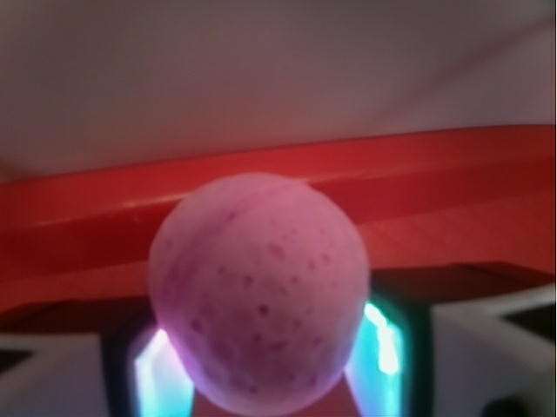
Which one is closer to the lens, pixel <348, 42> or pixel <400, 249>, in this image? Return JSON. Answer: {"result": "pixel <348, 42>"}
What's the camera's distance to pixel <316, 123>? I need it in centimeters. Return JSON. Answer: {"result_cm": 7.2}
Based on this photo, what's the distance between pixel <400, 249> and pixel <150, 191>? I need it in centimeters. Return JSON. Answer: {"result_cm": 6.9}
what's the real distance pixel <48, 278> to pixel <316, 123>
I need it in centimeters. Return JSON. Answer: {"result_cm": 7.7}
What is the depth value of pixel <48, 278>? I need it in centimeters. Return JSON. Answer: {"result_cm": 6.7}
